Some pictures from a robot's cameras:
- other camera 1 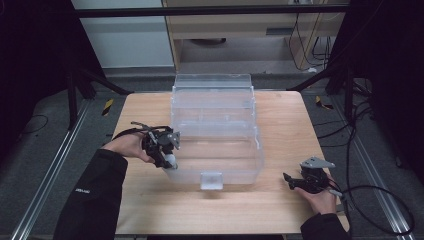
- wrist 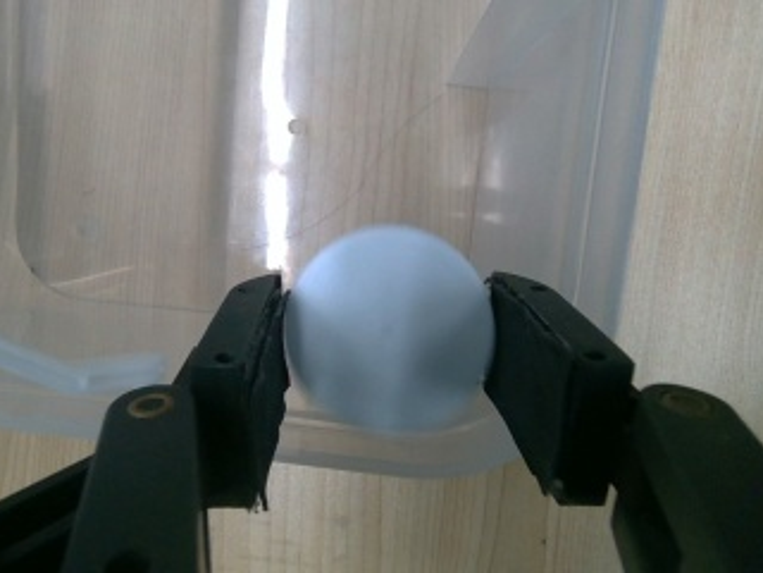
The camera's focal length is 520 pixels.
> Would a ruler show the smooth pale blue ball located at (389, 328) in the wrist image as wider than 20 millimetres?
yes
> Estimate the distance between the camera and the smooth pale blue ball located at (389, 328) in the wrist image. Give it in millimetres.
91 millimetres
